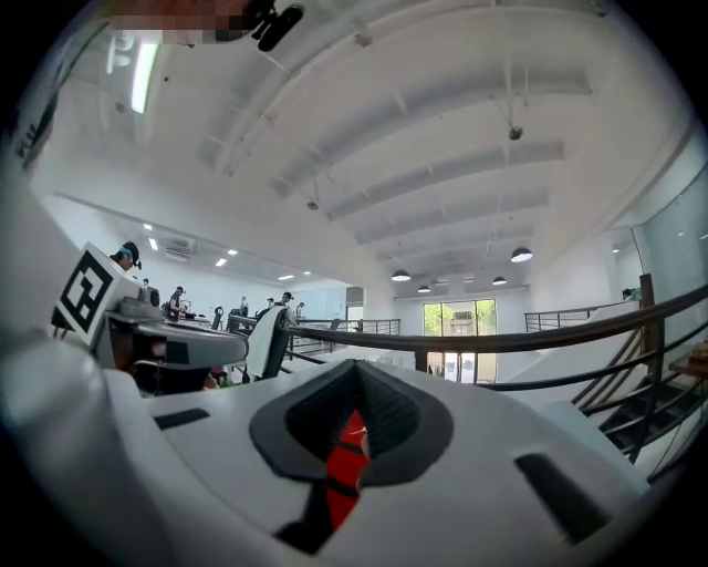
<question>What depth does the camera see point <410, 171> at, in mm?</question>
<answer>2994 mm</answer>
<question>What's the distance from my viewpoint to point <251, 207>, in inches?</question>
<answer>119 in</answer>
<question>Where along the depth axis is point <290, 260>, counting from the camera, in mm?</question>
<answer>3901 mm</answer>
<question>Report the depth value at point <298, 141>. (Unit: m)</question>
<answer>2.26 m</answer>
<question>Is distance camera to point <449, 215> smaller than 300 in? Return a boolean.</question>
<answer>true</answer>
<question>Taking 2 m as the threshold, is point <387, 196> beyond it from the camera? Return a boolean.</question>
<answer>true</answer>
